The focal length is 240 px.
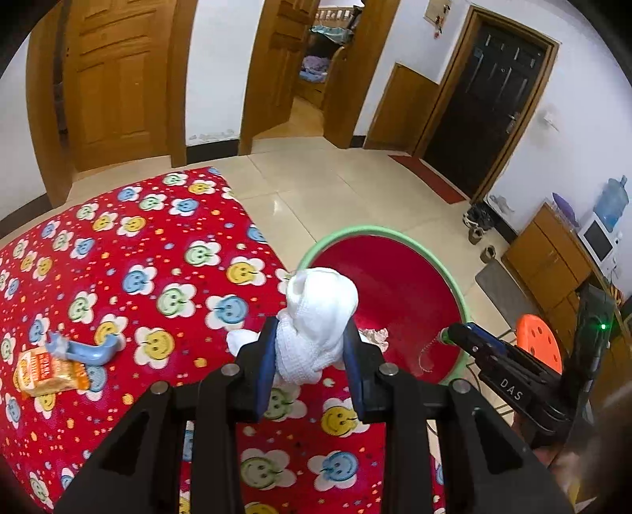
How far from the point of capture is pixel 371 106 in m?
1.681

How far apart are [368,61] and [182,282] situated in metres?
1.925

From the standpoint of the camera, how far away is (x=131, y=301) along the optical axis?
0.578ft

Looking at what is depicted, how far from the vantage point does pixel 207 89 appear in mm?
988

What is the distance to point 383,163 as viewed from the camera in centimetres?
192.3

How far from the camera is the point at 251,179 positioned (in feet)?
4.313

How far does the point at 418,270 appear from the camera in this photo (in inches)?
13.92

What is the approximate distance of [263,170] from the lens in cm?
140.0

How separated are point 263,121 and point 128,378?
203.3 centimetres

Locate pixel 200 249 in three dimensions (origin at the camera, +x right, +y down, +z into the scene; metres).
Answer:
(-0.118, -0.013, 0.235)

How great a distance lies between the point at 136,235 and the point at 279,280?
0.178 meters

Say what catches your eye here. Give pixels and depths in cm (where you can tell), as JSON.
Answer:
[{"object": "orange snack packet", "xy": [47, 374]}, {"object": "crumpled white cloth wad", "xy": [316, 316], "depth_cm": 10.2}, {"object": "dark door", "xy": [486, 103], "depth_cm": 148.3}]

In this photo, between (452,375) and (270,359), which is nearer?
(270,359)

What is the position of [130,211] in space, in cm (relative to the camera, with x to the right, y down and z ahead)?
(-23.5, -6.4, 24.4)

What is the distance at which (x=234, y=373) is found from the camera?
7.1cm

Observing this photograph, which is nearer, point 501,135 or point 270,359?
point 270,359

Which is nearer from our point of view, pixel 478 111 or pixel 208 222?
pixel 208 222

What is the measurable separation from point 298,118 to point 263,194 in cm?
153.9
